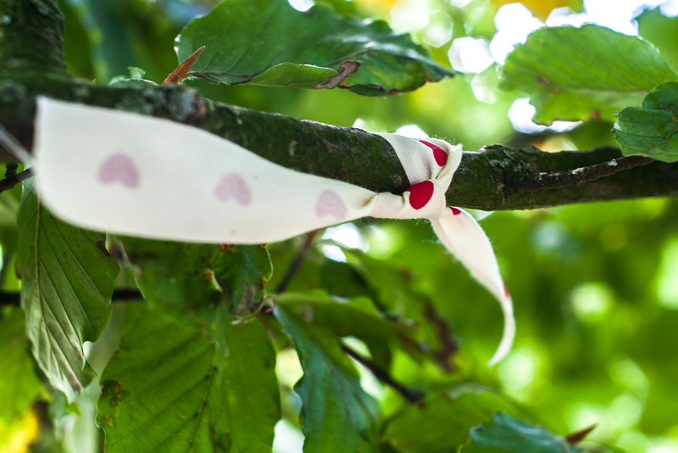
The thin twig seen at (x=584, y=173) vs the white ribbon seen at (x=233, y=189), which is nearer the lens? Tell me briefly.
It's the white ribbon.
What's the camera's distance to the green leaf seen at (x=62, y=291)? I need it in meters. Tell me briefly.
It's roughly 0.247 metres from the lens.
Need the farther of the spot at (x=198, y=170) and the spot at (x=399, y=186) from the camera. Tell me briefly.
The spot at (x=399, y=186) is deeper.
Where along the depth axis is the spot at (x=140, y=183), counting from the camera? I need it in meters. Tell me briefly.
About 0.179 metres from the camera.
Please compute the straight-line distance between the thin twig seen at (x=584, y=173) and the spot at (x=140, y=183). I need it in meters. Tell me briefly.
roughly 0.135 metres
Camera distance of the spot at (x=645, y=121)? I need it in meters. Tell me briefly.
The spot at (x=645, y=121) sits about 0.233 metres away.
